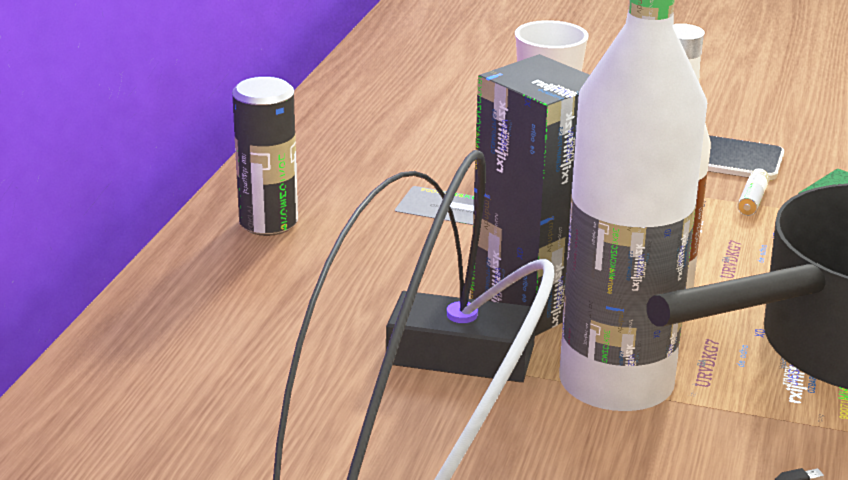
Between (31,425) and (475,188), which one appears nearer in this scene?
(31,425)

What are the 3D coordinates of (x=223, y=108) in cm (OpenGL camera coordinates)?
(-21.1, 13.9, -157.1)

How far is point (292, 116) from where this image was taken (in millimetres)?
1288

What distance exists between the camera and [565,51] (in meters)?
1.444

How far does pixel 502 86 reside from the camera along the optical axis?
3.676 ft

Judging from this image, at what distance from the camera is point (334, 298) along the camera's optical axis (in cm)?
123.7

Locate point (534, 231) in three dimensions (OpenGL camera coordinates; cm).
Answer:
(8.5, 0.7, -114.6)

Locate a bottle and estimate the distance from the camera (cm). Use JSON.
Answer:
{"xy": [631, 213], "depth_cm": 102.3}

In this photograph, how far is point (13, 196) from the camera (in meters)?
1.186

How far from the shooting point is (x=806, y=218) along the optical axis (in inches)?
48.07

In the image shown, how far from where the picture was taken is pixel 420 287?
125.5 cm

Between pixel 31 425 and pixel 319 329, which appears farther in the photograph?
pixel 319 329

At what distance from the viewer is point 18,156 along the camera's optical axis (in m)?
1.184

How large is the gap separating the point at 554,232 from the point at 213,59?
52.0 centimetres

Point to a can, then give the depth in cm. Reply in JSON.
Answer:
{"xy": [265, 155], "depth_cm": 128.6}

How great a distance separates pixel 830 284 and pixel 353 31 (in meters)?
0.820

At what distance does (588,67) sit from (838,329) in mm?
638

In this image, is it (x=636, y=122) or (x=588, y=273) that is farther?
(x=588, y=273)

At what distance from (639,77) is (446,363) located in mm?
280
